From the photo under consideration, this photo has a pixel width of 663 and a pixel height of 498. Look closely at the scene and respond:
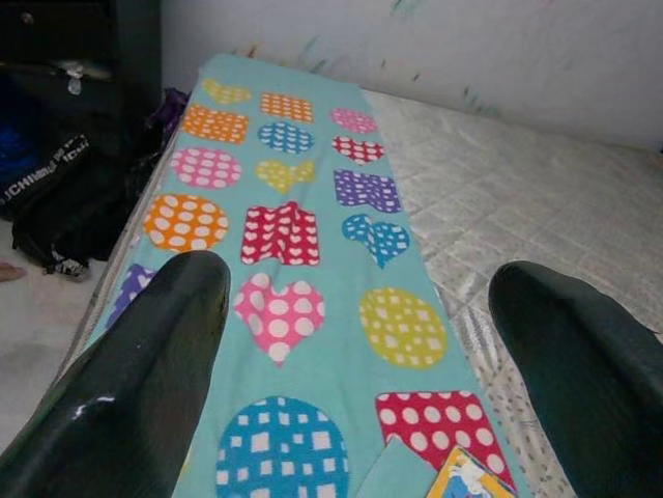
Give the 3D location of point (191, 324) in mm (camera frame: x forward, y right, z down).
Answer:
(76, -26, 14)

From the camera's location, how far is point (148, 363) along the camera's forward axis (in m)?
0.062

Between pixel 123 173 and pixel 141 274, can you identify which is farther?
pixel 123 173

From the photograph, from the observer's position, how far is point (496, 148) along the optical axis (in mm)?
1214

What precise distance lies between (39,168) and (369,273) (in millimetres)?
897

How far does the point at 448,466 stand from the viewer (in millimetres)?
428

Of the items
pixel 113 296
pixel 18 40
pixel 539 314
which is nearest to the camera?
pixel 539 314

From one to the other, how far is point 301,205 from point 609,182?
1013mm

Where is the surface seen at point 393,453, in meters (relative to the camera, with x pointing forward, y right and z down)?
(0.429, 0.059, 0.209)

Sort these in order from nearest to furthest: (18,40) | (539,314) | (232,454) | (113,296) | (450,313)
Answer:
(539,314) < (232,454) < (113,296) < (450,313) < (18,40)

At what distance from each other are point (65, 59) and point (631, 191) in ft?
4.912

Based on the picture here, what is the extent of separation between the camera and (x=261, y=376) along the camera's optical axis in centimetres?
46.3

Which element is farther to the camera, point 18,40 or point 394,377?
point 18,40

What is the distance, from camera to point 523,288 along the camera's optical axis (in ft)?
0.293

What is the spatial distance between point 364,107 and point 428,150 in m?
0.239

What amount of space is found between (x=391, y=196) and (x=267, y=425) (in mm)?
537

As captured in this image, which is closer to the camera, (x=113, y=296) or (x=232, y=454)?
(x=232, y=454)

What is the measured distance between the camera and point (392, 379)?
19.79 inches

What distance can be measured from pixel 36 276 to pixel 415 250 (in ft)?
2.815

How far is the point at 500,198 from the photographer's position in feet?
3.173

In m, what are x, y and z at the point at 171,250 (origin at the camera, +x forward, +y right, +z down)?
(0.575, -0.223, 0.003)

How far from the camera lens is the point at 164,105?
3.857 ft

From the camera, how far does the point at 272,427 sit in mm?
421
